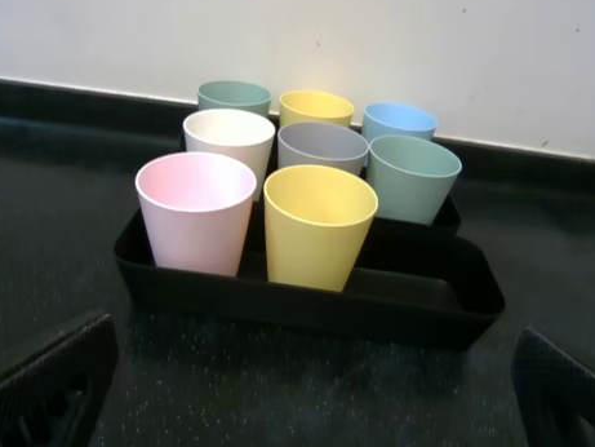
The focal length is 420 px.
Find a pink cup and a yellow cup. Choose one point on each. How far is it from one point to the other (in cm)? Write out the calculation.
Pink cup: pixel (194, 186), depth ≈ 30.9 cm
Yellow cup: pixel (320, 200), depth ≈ 31.5 cm
Difference across the image ≈ 9.4 cm
Depth difference = 31.5 - 30.9 = 0.6 cm
Distance = √(difference across the image² + depth difference²) = √(9.4² + 0.6²) = 9.4 cm
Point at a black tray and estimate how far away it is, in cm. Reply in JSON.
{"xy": [418, 286], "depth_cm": 34.8}
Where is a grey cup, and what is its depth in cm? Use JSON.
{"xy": [323, 144], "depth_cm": 38.7}
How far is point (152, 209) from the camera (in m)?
0.26
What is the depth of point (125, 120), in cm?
52.6
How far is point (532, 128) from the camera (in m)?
0.50
